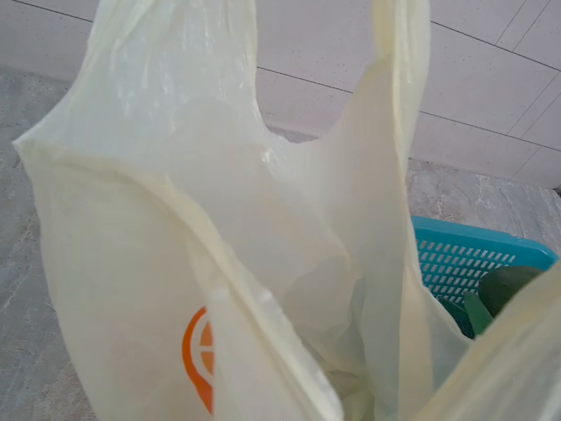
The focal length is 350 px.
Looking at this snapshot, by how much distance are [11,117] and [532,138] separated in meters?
0.82

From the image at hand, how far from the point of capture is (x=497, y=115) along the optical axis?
2.047ft

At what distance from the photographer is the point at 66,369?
26.5cm

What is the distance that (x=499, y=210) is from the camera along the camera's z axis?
2.015 feet

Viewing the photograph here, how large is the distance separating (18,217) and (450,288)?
47.3 cm

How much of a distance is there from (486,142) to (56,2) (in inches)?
27.68

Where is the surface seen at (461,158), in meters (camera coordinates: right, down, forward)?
(0.354, -0.091, 0.682)

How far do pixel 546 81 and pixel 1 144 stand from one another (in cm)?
77.3

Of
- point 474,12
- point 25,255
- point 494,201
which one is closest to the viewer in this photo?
point 25,255

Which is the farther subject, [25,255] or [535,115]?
[535,115]

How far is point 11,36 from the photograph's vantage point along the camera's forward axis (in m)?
0.48

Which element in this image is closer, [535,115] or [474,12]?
[474,12]

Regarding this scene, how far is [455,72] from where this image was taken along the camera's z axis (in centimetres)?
56.4

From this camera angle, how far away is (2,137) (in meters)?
0.39

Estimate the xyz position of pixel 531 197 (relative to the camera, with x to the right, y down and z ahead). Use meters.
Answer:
(0.499, -0.022, 0.682)

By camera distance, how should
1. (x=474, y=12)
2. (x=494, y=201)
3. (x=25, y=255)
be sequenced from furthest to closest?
(x=494, y=201), (x=474, y=12), (x=25, y=255)

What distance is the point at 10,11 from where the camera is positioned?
46.3 cm

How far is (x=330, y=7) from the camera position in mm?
486

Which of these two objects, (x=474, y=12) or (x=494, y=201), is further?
(x=494, y=201)

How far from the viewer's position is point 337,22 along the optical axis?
0.50 meters

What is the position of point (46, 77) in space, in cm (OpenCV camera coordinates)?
(-30.0, -15.7, 47.5)

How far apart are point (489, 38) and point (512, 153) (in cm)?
25.0

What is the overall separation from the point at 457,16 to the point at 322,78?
0.658ft
